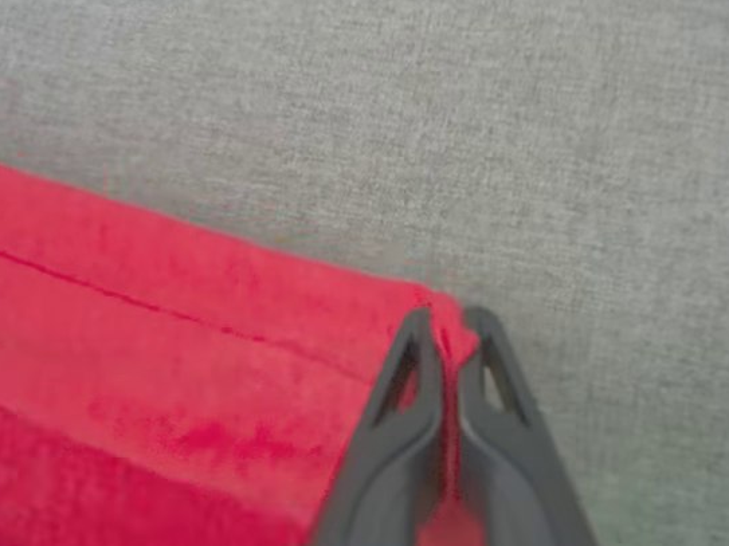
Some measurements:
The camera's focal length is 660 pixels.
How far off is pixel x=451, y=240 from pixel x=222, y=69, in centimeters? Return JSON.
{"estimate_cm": 7.9}
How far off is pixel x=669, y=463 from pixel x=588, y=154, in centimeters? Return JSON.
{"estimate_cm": 7.1}
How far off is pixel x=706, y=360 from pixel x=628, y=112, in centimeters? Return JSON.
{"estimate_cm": 6.1}
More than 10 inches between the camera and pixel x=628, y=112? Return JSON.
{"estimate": false}
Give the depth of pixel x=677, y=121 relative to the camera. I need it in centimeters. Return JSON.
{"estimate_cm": 14.7}
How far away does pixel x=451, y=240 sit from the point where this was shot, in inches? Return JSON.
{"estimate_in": 5.9}
